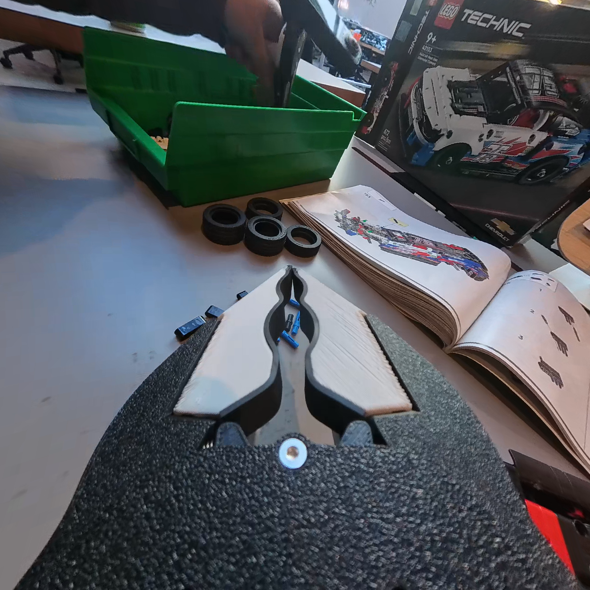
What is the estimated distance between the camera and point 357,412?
2.51 inches

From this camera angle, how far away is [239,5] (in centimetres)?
29.0

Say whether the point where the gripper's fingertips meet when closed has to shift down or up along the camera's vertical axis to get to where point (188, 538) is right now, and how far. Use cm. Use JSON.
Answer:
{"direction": "down", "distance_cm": 5.4}

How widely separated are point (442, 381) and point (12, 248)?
0.972 feet

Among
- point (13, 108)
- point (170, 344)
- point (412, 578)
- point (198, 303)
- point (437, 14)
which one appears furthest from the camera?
point (437, 14)

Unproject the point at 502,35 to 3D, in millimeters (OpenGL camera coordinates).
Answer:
(318, 397, -379)

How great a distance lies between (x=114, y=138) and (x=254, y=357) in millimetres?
416

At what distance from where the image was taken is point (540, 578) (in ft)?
0.130

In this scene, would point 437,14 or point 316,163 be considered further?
point 437,14

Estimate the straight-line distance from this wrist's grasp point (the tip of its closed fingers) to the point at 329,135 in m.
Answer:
0.283

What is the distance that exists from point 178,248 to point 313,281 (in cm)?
17.4

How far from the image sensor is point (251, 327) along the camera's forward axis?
9.1 cm

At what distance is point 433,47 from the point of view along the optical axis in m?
0.459

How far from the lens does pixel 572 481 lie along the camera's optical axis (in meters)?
0.136

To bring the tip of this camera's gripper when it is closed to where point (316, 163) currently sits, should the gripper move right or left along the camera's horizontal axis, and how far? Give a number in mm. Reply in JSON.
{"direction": "right", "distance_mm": 32}

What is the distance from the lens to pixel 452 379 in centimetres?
22.0

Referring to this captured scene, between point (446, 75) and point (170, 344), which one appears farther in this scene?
point (446, 75)

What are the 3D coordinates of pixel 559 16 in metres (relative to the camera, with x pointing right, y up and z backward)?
(0.353, 0.372, -0.331)

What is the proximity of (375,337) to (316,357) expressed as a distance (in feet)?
0.077

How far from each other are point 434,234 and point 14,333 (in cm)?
43.8

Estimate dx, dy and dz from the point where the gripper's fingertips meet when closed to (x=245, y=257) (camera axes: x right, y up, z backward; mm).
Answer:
(-50, 24, -100)

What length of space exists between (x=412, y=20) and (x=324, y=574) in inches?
29.43

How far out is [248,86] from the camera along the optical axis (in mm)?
418

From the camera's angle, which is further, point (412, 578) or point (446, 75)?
point (446, 75)

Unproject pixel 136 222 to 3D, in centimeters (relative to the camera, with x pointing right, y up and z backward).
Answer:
(-15.7, 7.2, -24.5)

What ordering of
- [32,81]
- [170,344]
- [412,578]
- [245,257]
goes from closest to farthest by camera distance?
1. [412,578]
2. [170,344]
3. [245,257]
4. [32,81]

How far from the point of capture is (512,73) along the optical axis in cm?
38.0
